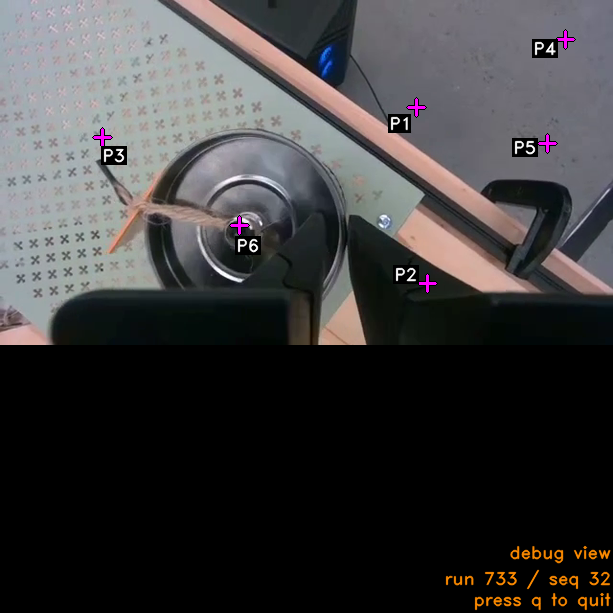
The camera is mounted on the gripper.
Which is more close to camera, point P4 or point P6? point P6
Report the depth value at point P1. 43.3 inches
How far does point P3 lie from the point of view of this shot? 8.5 inches
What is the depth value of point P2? 2.4 inches
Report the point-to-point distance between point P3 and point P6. 6.7 inches
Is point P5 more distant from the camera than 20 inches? yep
